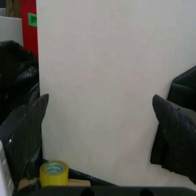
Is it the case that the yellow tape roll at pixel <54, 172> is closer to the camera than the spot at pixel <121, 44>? No
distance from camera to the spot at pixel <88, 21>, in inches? 16.2 inches
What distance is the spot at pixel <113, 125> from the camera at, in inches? 20.1 inches
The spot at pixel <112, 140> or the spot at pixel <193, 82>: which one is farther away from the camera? The spot at pixel <112, 140>
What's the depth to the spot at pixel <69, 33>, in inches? 17.1 inches
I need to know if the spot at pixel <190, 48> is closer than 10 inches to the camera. No
